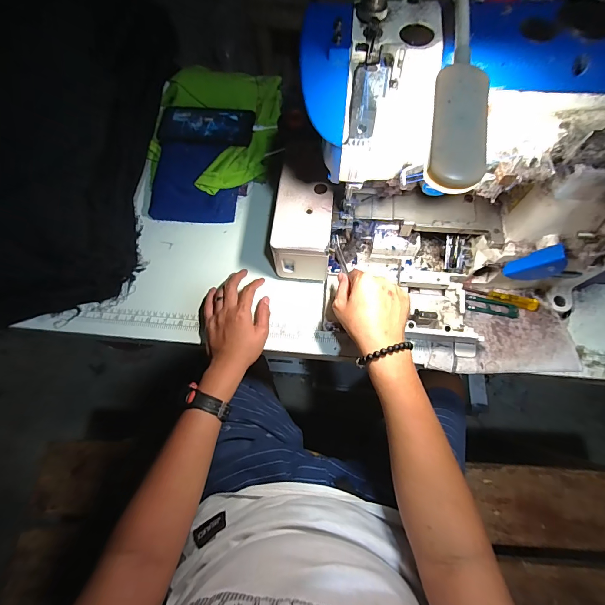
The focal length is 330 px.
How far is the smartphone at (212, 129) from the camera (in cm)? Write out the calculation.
Opposite edges: (159, 124), (253, 128)
True span parallel to the image plane ≈ 16.8 cm
Span in pixels = √((253 − 159)² + (128 − 124)²) = 94 px
Distance = focal length × true span / span in pixels = 330 × 16.8 / 94 = 59.0 cm
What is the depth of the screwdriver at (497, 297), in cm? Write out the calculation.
Opposite edges: (466, 291), (540, 306)
True span parallel to the image plane ≈ 11.1 cm
Span in pixels = √((540 − 466)² + (306 − 291)²) = 76 px
Distance = focal length × true span / span in pixels = 330 × 11.1 / 76 = 48.2 cm
